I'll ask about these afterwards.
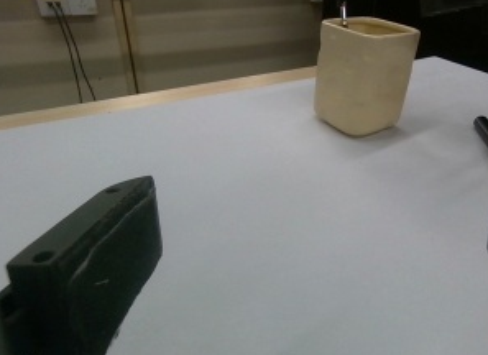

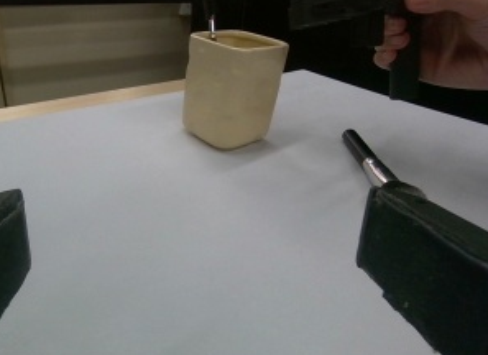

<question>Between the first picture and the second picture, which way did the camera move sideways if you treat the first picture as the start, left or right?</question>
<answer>Right</answer>
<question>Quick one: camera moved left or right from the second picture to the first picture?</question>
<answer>Left</answer>
